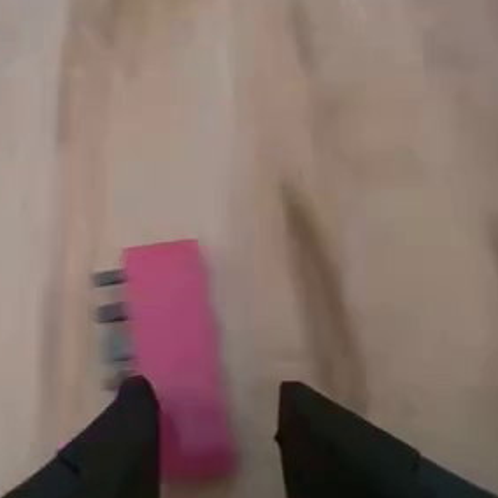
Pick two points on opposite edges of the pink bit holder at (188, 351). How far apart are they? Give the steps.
Physical size: about 5.2 cm
Opposite edges: (141, 247), (186, 483)
Size in the image = sqrt((186 - 141)^2 + (483 - 247)^2) = 240 px
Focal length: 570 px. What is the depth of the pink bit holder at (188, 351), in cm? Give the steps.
Depth = focal length * physical size / size in the image = 570 * 5.2 / 240 = 12.3 cm
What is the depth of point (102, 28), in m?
0.15
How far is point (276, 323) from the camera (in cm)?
12.4
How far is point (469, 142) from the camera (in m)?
0.13
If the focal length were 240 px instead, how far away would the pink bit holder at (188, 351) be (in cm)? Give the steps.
Depth = focal length * physical size / size in the image = 240 * 5.2 / 240 = 5.2 cm
